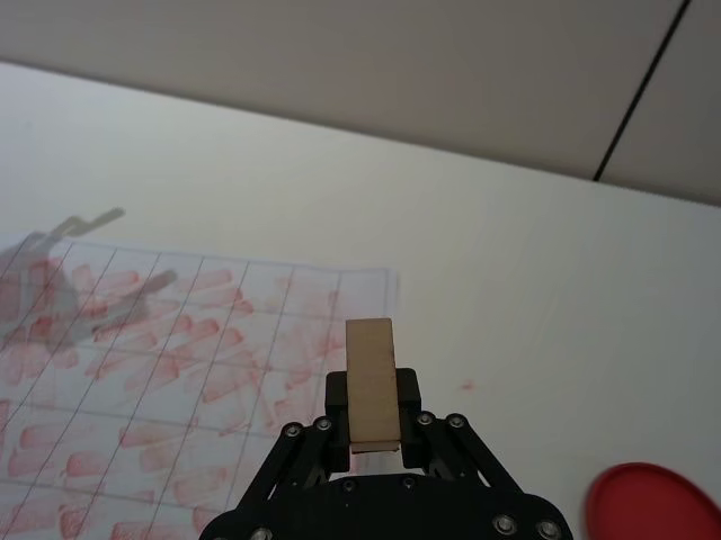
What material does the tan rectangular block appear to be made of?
The tan rectangular block appears to be made of wood.
Which is closer: the spot at pixel (x=80, y=521), the tan wooden rectangular stamp block located at (x=370, y=384)?
tan wooden rectangular stamp block located at (x=370, y=384)
what is distance of the spot at pixel (x=393, y=149) to the camera
Use m. Digits only.
0.374
What's the camera's distance to the red round ink pad lid located at (x=658, y=505), in m? Digits only.
0.212
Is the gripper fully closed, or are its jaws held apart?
The gripper's jaws are held apart, with an object between them.
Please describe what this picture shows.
The picture shows a black gripper holding a tan rectangular block above a white surface, with a gridded sheet of paper covered in reddish marks to the left and part of a round red object at the lower right.
